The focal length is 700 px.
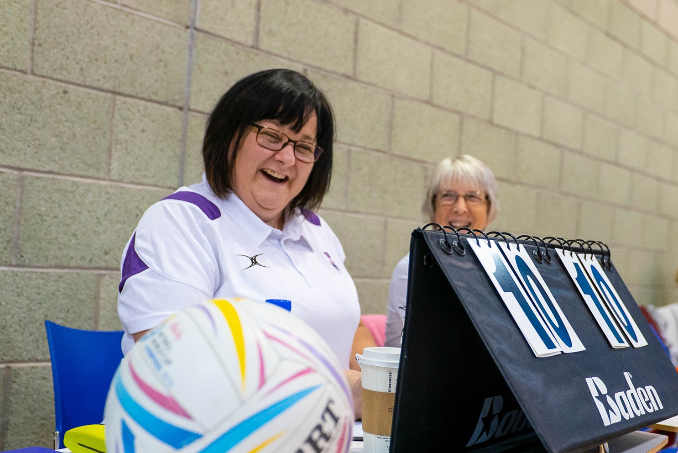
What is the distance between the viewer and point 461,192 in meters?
2.25

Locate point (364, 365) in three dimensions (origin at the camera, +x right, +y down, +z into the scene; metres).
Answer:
(0.04, 0.20, 1.00)

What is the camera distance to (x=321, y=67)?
101 inches

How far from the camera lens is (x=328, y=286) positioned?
4.91 feet

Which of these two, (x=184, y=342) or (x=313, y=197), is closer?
(x=184, y=342)

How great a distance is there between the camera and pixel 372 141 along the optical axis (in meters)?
2.76

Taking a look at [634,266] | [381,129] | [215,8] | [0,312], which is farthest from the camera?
[634,266]

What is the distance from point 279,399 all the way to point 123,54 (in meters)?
1.64

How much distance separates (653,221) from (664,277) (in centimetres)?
44

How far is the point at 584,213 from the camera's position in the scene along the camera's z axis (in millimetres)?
4003

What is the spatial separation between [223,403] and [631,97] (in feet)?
14.4

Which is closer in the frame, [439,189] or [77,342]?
[77,342]

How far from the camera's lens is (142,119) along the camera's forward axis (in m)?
2.08

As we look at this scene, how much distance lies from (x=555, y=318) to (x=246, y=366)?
1.81ft

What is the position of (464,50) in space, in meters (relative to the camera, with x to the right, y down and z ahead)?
(0.57, -0.79, 3.16)

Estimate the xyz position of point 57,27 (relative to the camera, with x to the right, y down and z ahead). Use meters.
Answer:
(-0.73, -0.51, 1.90)

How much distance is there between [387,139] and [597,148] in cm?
187

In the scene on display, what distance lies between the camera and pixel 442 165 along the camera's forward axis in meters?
2.32

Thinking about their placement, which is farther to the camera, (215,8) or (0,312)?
(215,8)

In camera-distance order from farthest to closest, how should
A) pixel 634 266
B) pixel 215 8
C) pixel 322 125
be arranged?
pixel 634 266, pixel 215 8, pixel 322 125

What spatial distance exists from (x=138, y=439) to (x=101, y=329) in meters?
1.49

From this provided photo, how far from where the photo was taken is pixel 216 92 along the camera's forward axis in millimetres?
2248

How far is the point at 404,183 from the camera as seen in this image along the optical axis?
9.52ft
